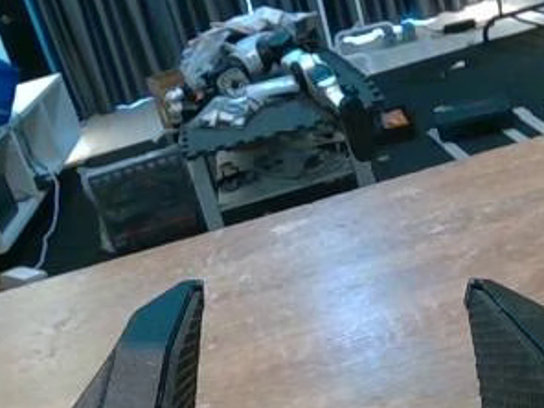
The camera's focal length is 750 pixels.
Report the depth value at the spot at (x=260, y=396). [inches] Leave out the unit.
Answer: 15.1
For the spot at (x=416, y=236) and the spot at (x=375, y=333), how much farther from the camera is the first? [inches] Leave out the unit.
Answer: 4.0
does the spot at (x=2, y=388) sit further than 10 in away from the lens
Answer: yes
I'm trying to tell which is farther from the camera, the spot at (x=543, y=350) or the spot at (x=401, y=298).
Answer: spot at (x=401, y=298)
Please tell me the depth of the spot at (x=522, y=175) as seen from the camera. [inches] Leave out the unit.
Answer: 21.9
